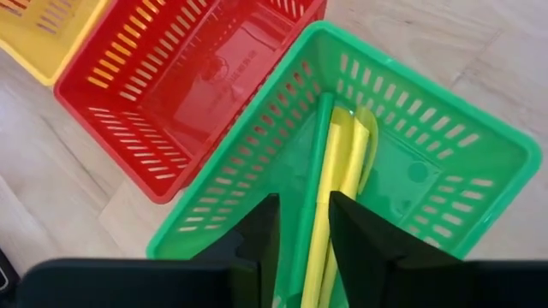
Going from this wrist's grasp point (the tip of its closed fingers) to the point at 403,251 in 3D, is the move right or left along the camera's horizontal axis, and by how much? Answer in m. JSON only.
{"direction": "right", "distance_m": 0.018}

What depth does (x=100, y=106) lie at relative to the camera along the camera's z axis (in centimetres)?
18.7

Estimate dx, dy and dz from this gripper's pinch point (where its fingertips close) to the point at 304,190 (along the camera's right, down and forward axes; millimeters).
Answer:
(7, 4, 69)

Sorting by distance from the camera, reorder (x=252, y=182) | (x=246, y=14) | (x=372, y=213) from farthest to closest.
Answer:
(x=246, y=14), (x=252, y=182), (x=372, y=213)

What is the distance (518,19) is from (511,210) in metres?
0.110

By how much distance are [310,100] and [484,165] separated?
0.314 feet

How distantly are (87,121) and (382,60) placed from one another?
169 millimetres

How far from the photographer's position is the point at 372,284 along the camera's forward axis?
68 mm

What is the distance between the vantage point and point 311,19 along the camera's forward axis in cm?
13.5

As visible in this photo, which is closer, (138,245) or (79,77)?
(79,77)

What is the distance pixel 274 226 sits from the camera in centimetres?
7.9

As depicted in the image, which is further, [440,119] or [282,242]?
[282,242]

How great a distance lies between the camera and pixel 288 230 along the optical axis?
0.581ft

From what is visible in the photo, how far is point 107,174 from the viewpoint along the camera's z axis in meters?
0.224

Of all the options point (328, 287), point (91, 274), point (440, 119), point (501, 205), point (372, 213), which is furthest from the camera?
point (328, 287)

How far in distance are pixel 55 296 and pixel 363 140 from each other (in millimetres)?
151

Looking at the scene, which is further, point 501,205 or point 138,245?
point 138,245

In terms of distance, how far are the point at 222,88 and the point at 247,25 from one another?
0.165 feet

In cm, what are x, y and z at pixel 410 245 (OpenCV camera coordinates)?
(3.1, 2.1, 6.4)

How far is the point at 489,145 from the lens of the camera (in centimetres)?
11.7

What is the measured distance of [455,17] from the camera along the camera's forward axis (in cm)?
16.8

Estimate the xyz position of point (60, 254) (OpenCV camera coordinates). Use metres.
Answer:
(-0.179, 0.082, 0.227)

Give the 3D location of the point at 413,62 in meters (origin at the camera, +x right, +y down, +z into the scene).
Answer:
(0.086, -0.058, 0.172)

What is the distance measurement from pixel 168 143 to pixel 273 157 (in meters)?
0.081

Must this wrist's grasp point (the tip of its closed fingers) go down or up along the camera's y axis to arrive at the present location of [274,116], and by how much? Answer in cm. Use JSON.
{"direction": "up", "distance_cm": 4.0}

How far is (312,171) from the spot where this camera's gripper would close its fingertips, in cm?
5.8

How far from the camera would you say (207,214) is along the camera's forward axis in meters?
0.156
